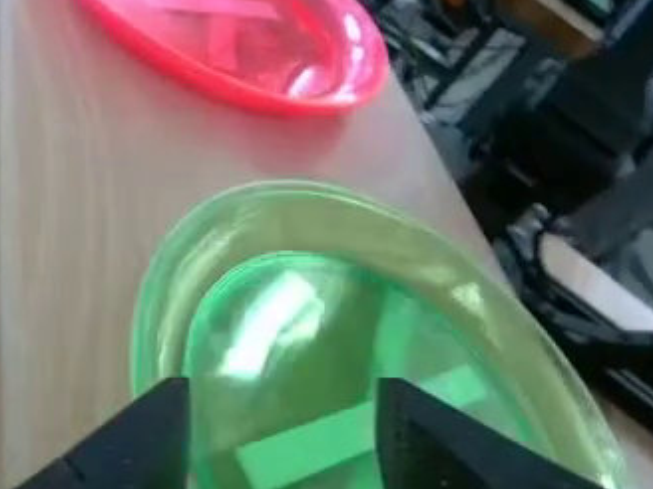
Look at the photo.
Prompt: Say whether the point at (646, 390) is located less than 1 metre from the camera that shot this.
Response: Yes

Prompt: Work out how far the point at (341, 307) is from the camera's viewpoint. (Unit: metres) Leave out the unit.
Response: 0.191

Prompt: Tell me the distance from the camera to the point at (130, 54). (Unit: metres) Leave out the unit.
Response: 0.235

